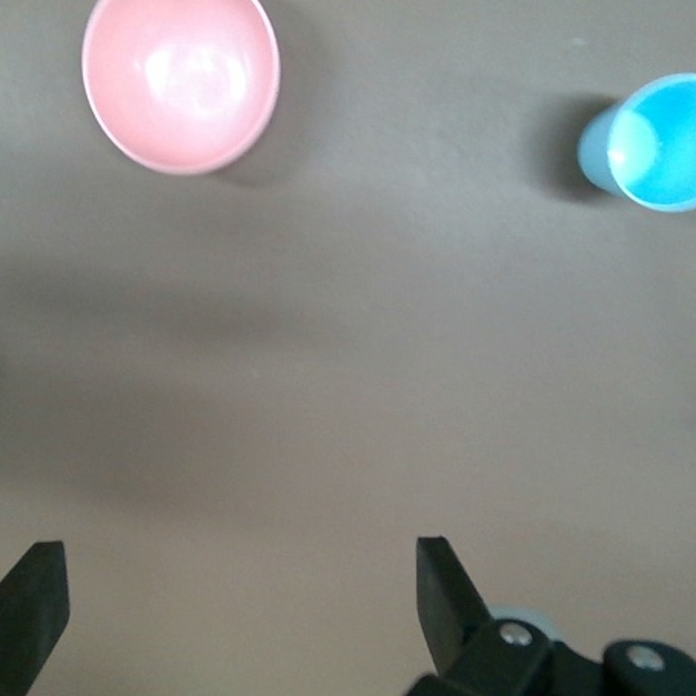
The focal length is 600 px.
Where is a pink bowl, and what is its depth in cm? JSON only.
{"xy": [178, 51], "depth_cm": 43.0}
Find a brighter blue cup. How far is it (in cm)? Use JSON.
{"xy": [670, 146], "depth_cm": 40.5}
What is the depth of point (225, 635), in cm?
57.0
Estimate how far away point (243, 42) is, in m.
0.42
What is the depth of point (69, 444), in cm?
53.6
